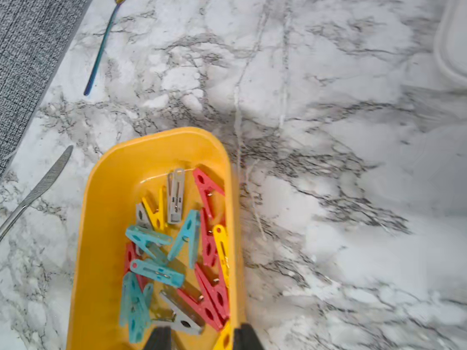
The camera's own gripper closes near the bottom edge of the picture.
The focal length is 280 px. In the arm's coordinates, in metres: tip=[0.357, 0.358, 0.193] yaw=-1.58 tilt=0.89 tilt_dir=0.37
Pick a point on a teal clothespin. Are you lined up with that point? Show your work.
Teal clothespin: pixel (145, 268)
Spot straight below the gripper: (287, 313)
Error right in the picture ≈ -0.137 m
Error up in the picture ≈ 0.037 m
Picture right, in the arm's axes = (cos(yaw), sin(yaw)) = (cos(-1.58), sin(-1.58)) = (-0.009, -1.000)
Picture up, in the arm's axes = (-sin(yaw), cos(yaw)) = (1.000, -0.009)
Move = error right × picture right + error up × picture up = -0.137 × (-0.009, -1.000) + 0.037 × (1.000, -0.009) = (0.038, 0.137) m
Target = tip + move = (0.357, 0.358) + (0.038, 0.137) = (0.395, 0.495) m
Distance to move = √(0.038² + 0.137²) = 0.142 m
Lined up (within 0.02 m)? 0.142 ≥ 0.02, so no
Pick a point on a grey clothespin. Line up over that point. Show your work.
Grey clothespin: pixel (176, 177)
Spot straight below the gripper: (287, 313)
Error right in the picture ≈ -0.108 m
Error up in the picture ≈ 0.130 m
Picture right, in the arm's axes = (cos(yaw), sin(yaw)) = (cos(-1.58), sin(-1.58)) = (-0.009, -1.000)
Picture up, in the arm's axes = (-sin(yaw), cos(yaw)) = (1.000, -0.009)
Move = error right × picture right + error up × picture up = -0.108 × (-0.009, -1.000) + 0.130 × (1.000, -0.009) = (0.131, 0.107) m
Target = tip + move = (0.357, 0.358) + (0.131, 0.107) = (0.488, 0.465) m
Distance to move = √(0.131² + 0.107²) = 0.169 m
Lined up before the move (within 0.02 m)? 0.169 ≥ 0.02, so no
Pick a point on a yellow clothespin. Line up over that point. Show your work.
Yellow clothespin: pixel (156, 216)
Spot straight below the gripper: (287, 313)
Error right in the picture ≈ -0.131 m
Error up in the picture ≈ 0.091 m
Picture right, in the arm's axes = (cos(yaw), sin(yaw)) = (cos(-1.58), sin(-1.58)) = (-0.009, -1.000)
Picture up, in the arm's axes = (-sin(yaw), cos(yaw)) = (1.000, -0.009)
Move = error right × picture right + error up × picture up = -0.131 × (-0.009, -1.000) + 0.091 × (1.000, -0.009) = (0.092, 0.130) m
Target = tip + move = (0.357, 0.358) + (0.092, 0.130) = (0.449, 0.488) m
Distance to move = √(0.092² + 0.130²) = 0.159 m
Lined up before the move (within 0.02 m)? 0.159 ≥ 0.02, so no
